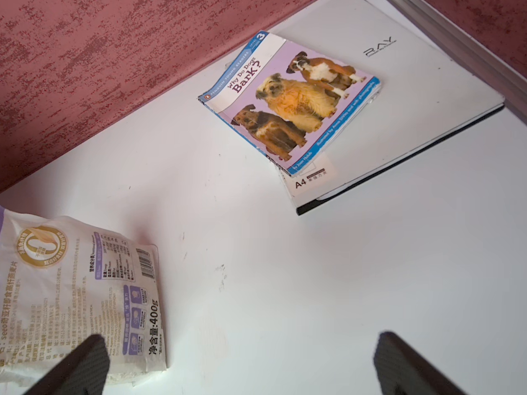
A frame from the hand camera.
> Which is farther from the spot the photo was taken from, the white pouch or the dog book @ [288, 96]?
the dog book
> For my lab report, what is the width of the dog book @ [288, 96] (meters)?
0.151m
